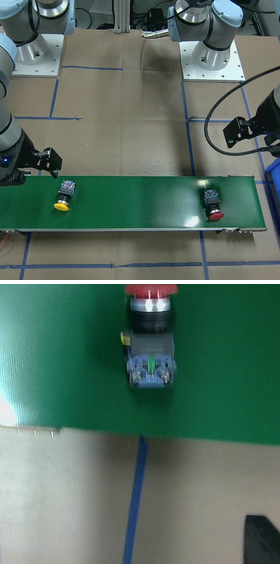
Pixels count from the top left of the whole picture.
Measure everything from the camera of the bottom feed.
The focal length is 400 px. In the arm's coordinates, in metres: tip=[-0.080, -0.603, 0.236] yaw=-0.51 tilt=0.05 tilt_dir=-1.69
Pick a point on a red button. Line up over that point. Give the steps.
Red button: pixel (151, 338)
Where the gripper would land: (105, 411)
Offset right in the image ≈ 0.037 m
Offset up in the image ≈ 0.062 m
Image right, in the arm's axes = (cos(yaw), sin(yaw)) = (cos(-0.51), sin(-0.51)) = (0.873, -0.488)
Image up, in the arm's axes = (-sin(yaw), cos(yaw)) = (0.488, 0.873)
Move = offset right * image right + offset up * image up = 0.037 * (0.873, -0.488) + 0.062 * (0.488, 0.873) = (0.063, 0.036) m
Goal = tip + move = (-0.080, -0.603) + (0.063, 0.036) = (-0.017, -0.567) m
Length of the move = sqrt(0.063^2 + 0.036^2) = 0.073 m
Lined up already (within 0.02 m)? 0.073 >= 0.02, so no
